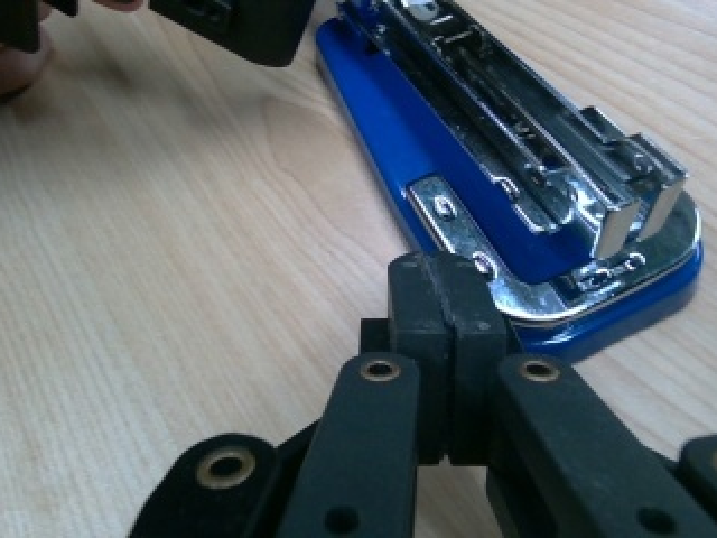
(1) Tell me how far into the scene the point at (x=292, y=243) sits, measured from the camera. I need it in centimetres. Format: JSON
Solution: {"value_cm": 13.2}
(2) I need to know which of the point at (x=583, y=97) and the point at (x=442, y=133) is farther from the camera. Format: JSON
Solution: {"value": "point at (x=583, y=97)"}
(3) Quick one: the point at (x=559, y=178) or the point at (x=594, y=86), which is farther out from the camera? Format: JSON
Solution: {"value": "point at (x=594, y=86)"}
